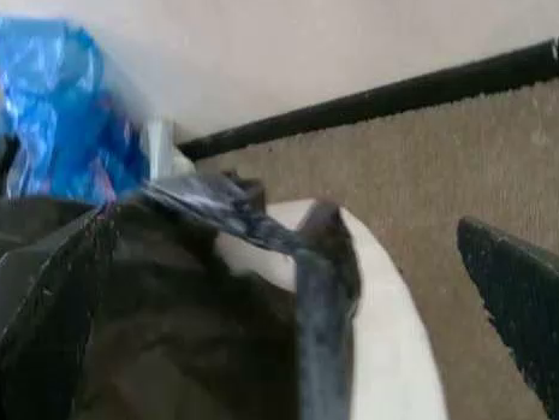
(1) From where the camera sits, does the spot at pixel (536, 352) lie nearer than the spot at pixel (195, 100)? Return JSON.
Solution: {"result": true}
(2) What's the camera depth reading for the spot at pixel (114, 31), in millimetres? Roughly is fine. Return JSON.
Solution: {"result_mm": 641}
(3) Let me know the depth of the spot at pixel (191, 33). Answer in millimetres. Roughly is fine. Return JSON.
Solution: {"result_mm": 611}
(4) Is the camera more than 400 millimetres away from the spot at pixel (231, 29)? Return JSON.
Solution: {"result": true}
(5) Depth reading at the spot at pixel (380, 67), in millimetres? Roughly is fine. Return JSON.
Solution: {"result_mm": 597}
